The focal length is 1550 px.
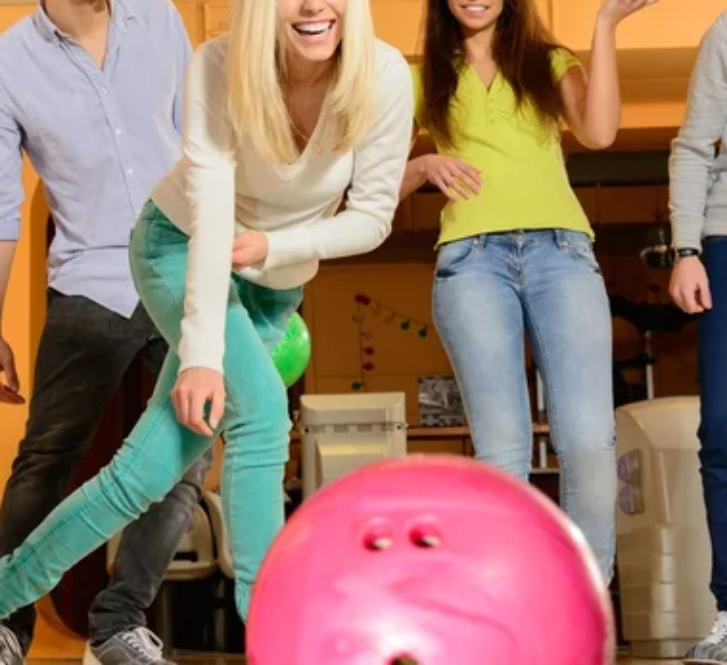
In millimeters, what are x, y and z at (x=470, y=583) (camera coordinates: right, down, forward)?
(80, 186, 1153)

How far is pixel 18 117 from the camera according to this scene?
138 inches

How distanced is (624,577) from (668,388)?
8.31 metres

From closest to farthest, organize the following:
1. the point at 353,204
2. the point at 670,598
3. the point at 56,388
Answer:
the point at 353,204
the point at 56,388
the point at 670,598

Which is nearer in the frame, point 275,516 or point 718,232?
point 275,516

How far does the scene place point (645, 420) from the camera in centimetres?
521

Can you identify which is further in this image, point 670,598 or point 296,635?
point 670,598

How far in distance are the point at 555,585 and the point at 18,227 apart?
256cm

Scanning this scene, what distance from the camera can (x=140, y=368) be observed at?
10.4 m

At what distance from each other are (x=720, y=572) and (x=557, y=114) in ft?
3.74

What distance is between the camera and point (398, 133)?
8.14 ft

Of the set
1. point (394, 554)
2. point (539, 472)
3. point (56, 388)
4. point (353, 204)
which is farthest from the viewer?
point (539, 472)

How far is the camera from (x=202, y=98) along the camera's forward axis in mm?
2405

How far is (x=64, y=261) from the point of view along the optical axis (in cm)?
344

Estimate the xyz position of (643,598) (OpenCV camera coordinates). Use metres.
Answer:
(0.91, 0.86, 5.02)

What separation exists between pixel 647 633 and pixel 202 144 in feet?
10.0

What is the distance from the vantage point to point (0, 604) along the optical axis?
298 cm

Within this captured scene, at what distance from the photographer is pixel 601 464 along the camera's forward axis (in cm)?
304

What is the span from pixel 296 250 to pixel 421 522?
1.31 m

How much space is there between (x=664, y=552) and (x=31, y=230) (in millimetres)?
4502

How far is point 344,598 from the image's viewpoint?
1176mm

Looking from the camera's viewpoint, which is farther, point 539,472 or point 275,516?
point 539,472

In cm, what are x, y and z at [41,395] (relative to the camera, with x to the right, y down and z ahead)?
(-70, 14, 341)
